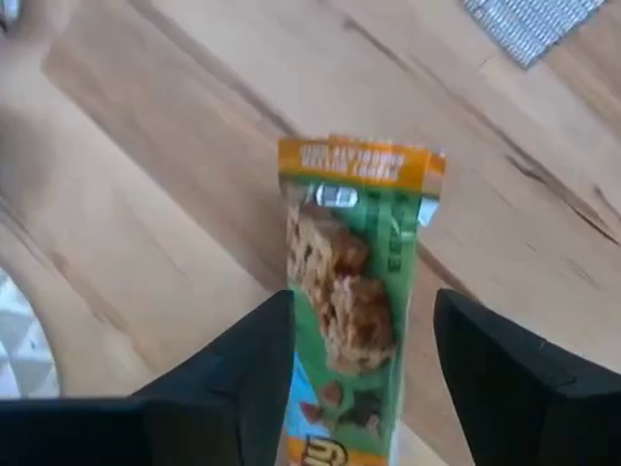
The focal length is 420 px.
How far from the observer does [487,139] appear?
0.369 feet

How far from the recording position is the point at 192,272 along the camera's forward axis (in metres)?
0.138

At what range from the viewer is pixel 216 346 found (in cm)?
7.6

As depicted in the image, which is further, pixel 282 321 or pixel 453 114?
pixel 453 114

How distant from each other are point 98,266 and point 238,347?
0.093 m

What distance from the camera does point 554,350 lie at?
0.224 ft

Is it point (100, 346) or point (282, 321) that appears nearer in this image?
point (282, 321)

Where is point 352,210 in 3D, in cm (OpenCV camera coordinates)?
(1.0, -0.5, 9.7)

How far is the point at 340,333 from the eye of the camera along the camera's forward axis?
0.103m

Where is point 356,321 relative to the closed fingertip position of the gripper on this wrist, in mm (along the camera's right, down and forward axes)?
(-3, 2, -7)

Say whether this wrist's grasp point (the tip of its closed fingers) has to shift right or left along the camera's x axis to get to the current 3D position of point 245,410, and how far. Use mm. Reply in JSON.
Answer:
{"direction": "left", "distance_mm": 25}

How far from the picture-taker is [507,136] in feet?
0.365

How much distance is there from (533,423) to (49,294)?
0.155 m

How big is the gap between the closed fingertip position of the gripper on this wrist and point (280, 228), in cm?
3.8

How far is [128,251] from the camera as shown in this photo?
0.465 ft

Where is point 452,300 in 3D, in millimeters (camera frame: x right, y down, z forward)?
(32, 15, 93)

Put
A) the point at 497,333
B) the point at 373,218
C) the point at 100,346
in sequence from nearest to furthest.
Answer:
the point at 497,333 → the point at 373,218 → the point at 100,346

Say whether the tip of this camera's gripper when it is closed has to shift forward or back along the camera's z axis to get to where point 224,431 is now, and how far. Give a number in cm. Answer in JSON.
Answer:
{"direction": "back", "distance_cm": 5.1}

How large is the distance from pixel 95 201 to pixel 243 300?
60 mm

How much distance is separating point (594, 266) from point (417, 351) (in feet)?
0.181

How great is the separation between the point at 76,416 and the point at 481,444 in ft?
0.232

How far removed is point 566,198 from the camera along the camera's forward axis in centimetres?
11.1

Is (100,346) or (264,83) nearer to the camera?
(264,83)

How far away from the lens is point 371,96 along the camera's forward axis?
0.117 metres

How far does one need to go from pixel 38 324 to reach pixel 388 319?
125 millimetres

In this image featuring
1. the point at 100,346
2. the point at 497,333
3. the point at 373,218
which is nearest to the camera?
the point at 497,333

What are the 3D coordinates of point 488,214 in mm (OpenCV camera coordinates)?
(50, -5, 116)
